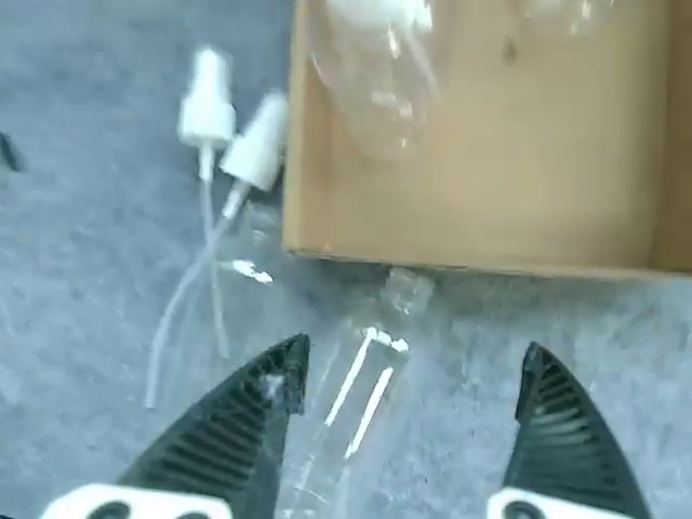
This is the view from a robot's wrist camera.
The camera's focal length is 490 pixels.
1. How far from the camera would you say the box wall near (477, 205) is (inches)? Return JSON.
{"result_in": 8}
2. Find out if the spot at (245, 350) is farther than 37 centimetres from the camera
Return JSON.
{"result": false}
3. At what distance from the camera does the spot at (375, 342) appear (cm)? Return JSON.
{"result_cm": 21}
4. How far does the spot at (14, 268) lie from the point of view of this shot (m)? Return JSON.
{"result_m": 0.23}
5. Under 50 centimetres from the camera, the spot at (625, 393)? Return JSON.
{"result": true}
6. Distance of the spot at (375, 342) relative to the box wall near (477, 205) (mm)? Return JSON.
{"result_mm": 72}
